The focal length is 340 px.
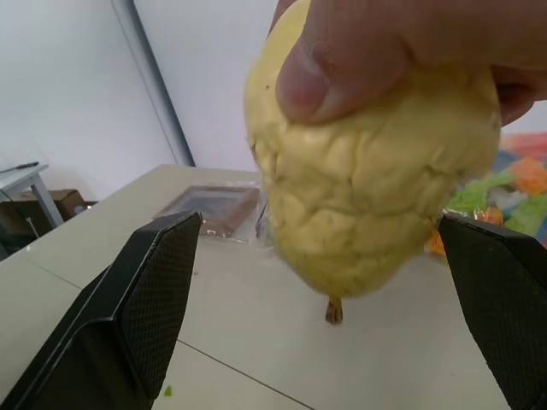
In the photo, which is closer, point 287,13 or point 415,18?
point 415,18

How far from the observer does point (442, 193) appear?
8.2 cm

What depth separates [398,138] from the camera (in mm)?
72

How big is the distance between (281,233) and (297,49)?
0.05 meters

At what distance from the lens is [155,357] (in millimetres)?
67

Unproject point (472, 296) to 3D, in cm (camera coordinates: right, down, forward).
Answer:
(5.0, 2.3, 8.2)

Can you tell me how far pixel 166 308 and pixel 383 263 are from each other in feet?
0.19

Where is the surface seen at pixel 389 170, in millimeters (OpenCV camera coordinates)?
(26, -8, 73)

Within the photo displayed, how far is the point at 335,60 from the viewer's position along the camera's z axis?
64 millimetres

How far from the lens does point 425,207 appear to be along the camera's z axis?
83mm

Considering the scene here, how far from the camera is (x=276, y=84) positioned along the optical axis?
0.08 m

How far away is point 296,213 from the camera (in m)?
0.09

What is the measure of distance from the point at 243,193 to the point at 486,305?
1.976ft

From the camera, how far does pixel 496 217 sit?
0.36m

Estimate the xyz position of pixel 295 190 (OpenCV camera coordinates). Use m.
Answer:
(0.006, -0.004, 0.083)

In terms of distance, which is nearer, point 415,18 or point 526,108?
point 415,18

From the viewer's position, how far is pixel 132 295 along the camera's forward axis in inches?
2.39

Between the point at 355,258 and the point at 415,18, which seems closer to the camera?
the point at 415,18

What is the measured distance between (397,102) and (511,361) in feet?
0.19

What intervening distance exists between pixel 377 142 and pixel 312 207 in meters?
0.02

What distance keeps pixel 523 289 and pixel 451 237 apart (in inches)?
0.82
